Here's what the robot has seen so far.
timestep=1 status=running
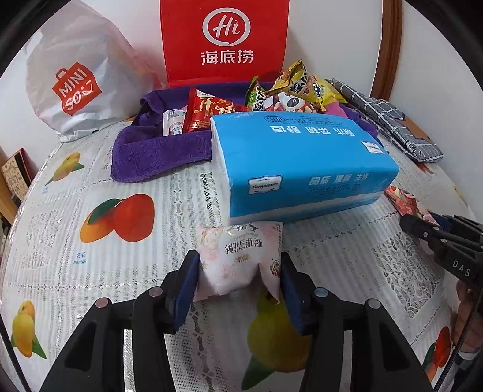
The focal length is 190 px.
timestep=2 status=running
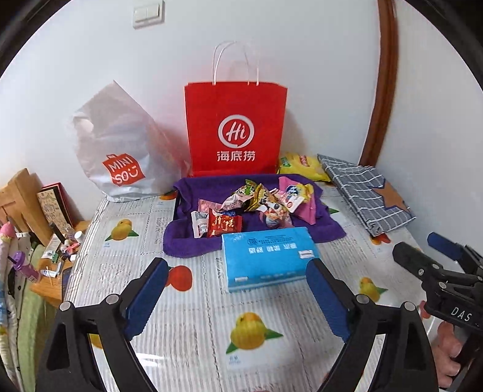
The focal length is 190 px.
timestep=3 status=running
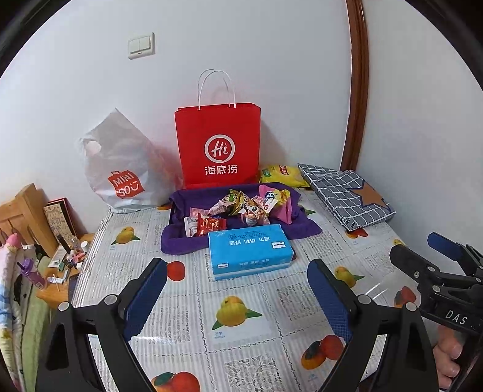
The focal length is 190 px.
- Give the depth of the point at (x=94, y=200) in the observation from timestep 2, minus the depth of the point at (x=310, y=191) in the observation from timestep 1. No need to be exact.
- 0.46 m
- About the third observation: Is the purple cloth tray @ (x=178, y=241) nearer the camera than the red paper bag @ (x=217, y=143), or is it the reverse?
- the purple cloth tray
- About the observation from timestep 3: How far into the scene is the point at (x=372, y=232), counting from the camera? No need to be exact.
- 0.45 m
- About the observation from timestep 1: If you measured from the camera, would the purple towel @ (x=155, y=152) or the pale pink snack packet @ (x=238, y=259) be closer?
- the pale pink snack packet
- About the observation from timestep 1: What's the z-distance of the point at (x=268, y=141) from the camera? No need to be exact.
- 0.12 m
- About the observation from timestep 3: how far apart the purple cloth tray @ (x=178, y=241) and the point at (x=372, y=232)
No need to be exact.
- 0.52 m
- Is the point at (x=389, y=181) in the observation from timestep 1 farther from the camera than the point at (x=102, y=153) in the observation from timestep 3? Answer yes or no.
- no
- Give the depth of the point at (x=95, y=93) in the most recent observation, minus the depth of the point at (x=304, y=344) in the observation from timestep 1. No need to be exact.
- 0.33 m
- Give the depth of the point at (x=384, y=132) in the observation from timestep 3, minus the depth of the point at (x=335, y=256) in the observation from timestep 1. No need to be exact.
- 0.40 m
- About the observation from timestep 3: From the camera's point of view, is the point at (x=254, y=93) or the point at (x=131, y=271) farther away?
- the point at (x=254, y=93)
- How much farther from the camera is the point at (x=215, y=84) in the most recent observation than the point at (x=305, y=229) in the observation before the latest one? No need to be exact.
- 0.20 m
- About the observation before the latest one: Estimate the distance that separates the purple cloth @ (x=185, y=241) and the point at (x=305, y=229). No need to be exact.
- 0.22 m
